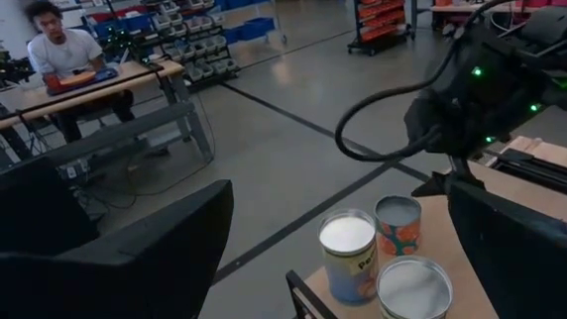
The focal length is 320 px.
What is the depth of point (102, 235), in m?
2.16
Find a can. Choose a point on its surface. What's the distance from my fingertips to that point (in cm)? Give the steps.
Where the fingertips would meet: at (349, 200), depth ~ 11.0 cm
Can: at (347, 229), depth ~ 37.0 cm
Forward = object depth - fingertip depth = 37.0 - 11.0 = 26.0 cm
Right of the fingertips ~ 2.2 cm
Down from the fingertips ~ 7.9 cm
Distance = sqrt(forward**2 + right**2 + down**2) = sqrt(26.0**2 + 2.2**2 + 7.9**2) = 27.3 cm
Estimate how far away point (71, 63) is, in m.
2.34
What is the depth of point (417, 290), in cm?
29.2
